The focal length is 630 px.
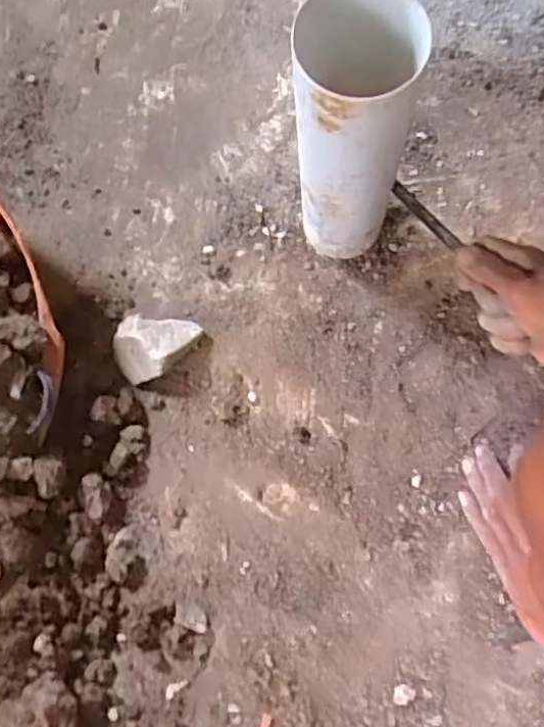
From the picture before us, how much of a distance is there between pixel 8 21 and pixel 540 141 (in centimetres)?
68.6

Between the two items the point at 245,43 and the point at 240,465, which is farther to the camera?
the point at 245,43

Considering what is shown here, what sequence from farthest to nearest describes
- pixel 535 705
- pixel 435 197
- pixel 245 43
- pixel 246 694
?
pixel 245 43, pixel 435 197, pixel 246 694, pixel 535 705

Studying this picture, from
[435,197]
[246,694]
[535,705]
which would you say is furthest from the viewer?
[435,197]

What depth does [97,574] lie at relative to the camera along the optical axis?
25.16 inches

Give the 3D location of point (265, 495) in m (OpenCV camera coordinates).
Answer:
(-0.005, 0.127, 0.646)

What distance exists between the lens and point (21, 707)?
56.0 centimetres

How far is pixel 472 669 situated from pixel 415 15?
1.724 ft

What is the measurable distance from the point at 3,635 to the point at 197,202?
45.4 cm

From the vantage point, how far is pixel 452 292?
26.08 inches

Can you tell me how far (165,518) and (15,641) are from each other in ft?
0.51

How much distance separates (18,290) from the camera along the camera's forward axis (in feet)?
2.08

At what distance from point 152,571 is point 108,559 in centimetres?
4.3

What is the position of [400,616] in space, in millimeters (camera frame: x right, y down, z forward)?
(119, 227, 603)

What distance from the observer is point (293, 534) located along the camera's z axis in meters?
0.64

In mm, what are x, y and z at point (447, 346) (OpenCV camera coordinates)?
(185, -19, 657)

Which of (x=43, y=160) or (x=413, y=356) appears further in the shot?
(x=43, y=160)

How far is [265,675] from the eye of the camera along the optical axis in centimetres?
60.9

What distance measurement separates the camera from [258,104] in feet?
2.41

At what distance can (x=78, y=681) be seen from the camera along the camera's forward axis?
620 mm

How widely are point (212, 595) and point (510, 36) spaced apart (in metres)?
0.71

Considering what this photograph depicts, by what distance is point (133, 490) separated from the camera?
669 mm

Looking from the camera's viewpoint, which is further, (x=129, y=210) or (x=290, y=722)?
(x=129, y=210)
